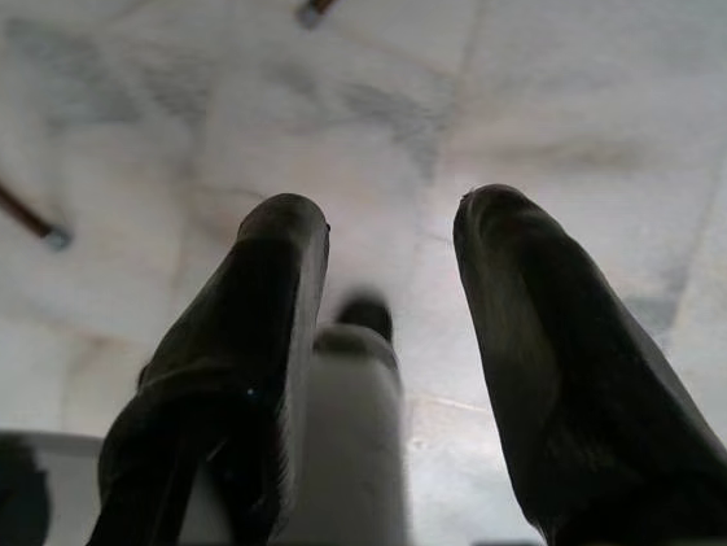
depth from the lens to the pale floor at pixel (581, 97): 60.6 centimeters.
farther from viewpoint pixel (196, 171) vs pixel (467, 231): Pixel (196, 171).
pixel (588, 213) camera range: 61.5 centimeters.
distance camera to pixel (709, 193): 61.2 centimeters.
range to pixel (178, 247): 64.0 centimeters.
